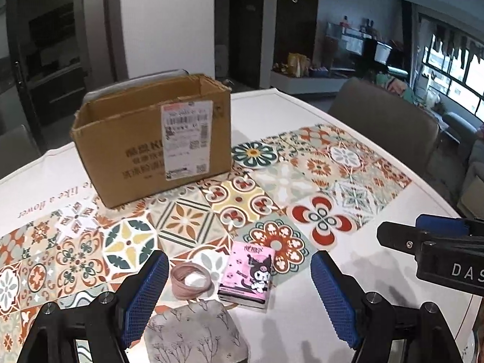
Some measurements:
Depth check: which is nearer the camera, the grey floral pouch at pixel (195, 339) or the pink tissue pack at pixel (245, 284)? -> the grey floral pouch
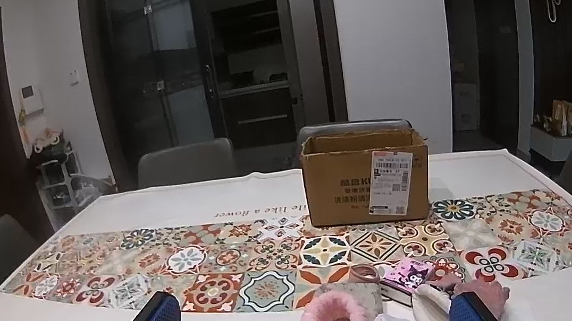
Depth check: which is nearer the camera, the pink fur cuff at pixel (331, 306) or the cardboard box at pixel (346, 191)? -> the pink fur cuff
